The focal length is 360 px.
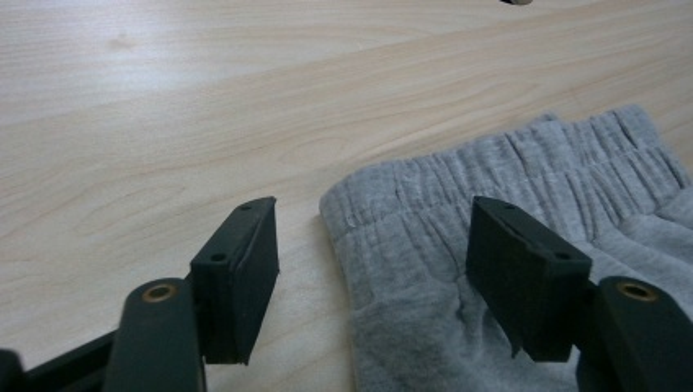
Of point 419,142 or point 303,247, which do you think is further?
point 419,142

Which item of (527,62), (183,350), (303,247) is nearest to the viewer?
(183,350)

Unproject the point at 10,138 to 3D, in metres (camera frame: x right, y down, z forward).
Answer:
(-0.123, -0.021, 0.129)

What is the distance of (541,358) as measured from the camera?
2.80 inches

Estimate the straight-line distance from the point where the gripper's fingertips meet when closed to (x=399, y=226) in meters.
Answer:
0.013

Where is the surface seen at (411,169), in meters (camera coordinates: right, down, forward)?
(0.026, -0.011, 0.145)

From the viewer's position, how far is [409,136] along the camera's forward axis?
6.70 inches

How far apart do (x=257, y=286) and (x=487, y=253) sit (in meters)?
0.058

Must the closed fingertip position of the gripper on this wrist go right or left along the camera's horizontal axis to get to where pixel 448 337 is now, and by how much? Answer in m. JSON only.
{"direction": "right", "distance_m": 0.018}

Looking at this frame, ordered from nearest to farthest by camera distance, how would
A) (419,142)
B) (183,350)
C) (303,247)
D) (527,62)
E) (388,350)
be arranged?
1. (183,350)
2. (388,350)
3. (303,247)
4. (419,142)
5. (527,62)

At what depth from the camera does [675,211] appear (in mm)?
170

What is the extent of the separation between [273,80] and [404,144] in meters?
0.069

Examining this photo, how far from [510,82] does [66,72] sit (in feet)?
0.726

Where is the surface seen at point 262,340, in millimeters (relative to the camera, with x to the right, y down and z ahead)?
(-28, 47, 116)

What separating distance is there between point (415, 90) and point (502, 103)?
0.168ft

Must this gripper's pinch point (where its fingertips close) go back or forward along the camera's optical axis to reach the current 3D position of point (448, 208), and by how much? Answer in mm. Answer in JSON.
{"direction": "forward", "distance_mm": 23}

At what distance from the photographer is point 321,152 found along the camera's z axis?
155 mm

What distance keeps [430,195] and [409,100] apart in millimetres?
64

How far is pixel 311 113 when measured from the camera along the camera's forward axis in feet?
0.536

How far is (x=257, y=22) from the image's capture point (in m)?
0.184

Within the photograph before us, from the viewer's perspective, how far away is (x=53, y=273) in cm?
11.2

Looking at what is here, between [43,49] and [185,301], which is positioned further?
[43,49]

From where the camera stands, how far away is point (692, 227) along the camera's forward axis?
0.542 ft

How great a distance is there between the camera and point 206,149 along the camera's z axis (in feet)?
0.471

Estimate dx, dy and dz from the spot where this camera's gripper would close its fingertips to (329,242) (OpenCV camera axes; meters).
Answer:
(-0.016, 0.010, 0.019)

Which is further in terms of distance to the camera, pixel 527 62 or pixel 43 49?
pixel 527 62

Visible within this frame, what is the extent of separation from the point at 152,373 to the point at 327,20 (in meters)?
0.193
